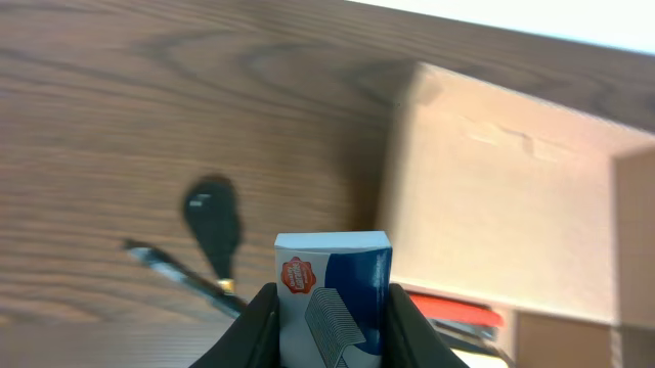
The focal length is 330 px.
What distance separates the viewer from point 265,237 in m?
0.304

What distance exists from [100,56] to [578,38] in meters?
0.578

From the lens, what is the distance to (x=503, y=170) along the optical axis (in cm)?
25.2

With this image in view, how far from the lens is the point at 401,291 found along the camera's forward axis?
8.6cm

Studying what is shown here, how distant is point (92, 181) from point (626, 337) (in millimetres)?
437

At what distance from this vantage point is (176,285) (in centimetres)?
27.9

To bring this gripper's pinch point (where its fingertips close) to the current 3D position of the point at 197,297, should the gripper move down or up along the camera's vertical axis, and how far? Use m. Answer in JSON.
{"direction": "down", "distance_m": 0.063}

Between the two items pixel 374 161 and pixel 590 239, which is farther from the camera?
pixel 374 161

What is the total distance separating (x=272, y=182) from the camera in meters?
0.318

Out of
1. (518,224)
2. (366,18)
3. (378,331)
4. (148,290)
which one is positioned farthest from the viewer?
(366,18)

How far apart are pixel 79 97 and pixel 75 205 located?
0.332ft

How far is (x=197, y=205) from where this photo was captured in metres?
0.289

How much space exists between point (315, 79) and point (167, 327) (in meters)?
0.271

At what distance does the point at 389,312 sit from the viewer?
8.0 cm

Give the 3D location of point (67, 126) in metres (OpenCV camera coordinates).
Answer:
(-0.234, -0.052, 0.293)

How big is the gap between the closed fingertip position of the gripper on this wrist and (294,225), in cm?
21.9

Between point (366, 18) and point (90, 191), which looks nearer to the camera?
point (90, 191)

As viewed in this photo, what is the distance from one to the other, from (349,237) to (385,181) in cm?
26.1

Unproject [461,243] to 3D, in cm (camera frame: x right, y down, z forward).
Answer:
(9.1, 4.2, 23.1)

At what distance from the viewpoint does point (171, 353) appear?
0.874ft

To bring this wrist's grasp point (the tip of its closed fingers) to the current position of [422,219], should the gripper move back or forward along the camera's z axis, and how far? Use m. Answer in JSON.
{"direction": "forward", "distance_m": 0.133}

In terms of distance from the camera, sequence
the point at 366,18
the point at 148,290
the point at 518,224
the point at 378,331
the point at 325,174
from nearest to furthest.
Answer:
the point at 378,331 → the point at 518,224 → the point at 148,290 → the point at 325,174 → the point at 366,18

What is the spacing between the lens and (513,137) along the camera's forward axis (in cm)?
26.0

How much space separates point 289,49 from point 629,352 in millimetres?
388

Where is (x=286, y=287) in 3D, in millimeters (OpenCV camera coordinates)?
(-11, 26, 82)

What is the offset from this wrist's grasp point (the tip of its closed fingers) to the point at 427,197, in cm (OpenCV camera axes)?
(6.9, -2.4, 13.8)
